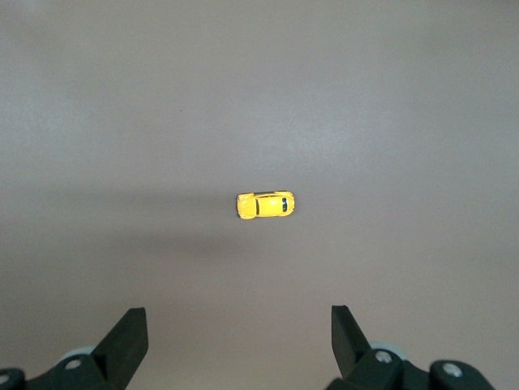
1. To pick up the yellow beetle car located at x=276, y=203, how wide is it across?
approximately 4.5 cm
